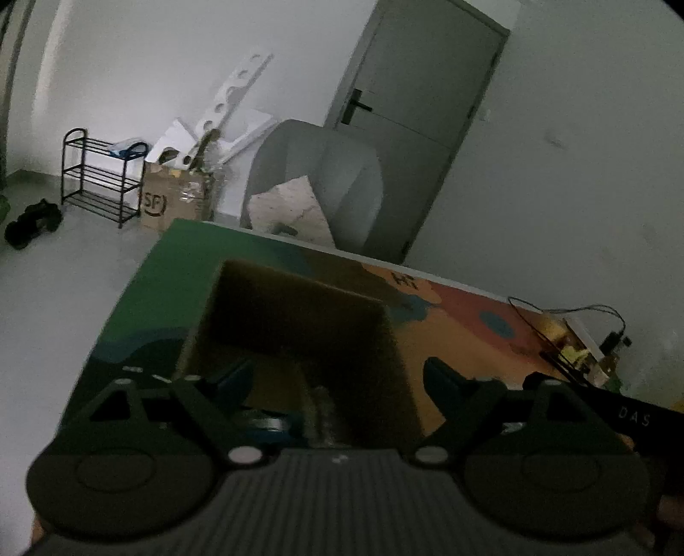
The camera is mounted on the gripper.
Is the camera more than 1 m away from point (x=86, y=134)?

yes

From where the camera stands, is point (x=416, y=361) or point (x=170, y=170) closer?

point (x=416, y=361)

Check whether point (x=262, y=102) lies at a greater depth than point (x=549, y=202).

yes

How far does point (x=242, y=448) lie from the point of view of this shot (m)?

0.06 m

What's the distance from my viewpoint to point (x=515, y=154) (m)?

1.35 m

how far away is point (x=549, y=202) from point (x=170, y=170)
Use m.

1.83 m

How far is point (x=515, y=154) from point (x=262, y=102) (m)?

1.41 m

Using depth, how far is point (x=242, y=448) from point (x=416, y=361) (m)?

0.37 m

